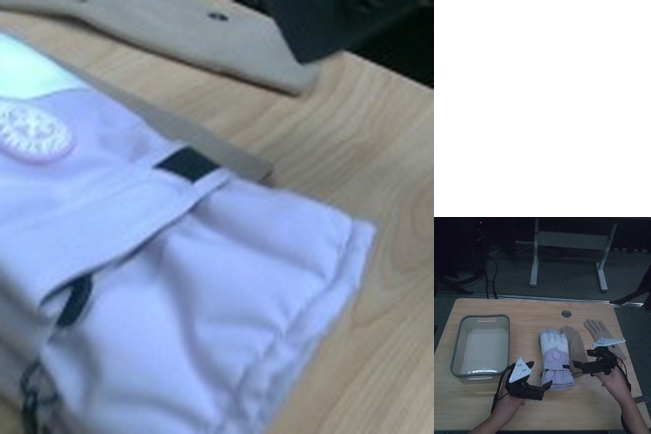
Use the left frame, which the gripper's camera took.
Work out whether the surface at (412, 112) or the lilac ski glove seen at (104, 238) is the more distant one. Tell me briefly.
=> The surface at (412, 112).
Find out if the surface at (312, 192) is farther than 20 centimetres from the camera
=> yes
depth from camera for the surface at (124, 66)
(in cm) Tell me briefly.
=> I'd estimate 38.2 centimetres.
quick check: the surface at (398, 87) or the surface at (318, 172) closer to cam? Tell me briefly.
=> The surface at (318, 172) is closer to the camera.
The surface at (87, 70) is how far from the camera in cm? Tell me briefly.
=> About 37.0 centimetres.
